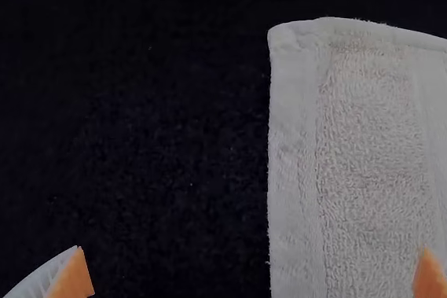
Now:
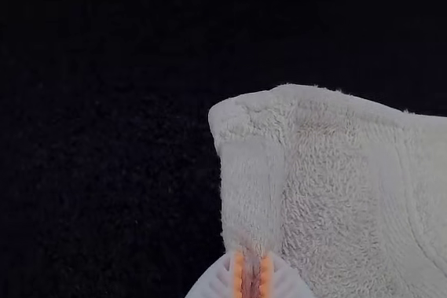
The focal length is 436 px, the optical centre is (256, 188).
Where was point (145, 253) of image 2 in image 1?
[200, 221]
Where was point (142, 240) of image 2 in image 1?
[197, 205]
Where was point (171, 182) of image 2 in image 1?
[235, 139]
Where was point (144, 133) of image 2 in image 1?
[205, 82]
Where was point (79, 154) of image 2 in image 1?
[126, 104]
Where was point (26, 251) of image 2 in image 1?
[56, 214]
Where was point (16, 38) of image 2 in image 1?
out of view
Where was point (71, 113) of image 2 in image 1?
[119, 58]
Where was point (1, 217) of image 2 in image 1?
[29, 174]
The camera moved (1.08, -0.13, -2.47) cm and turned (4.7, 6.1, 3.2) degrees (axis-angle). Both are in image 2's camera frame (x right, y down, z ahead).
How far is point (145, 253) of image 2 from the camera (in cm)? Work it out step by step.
In image 1: (200, 221)
Lens distortion: too large to triangulate
Depth by eye ≈ 17.0 cm
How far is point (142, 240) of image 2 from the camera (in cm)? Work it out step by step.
In image 1: (197, 205)
Lens distortion: too large to triangulate
Depth by eye ≈ 17.2 cm
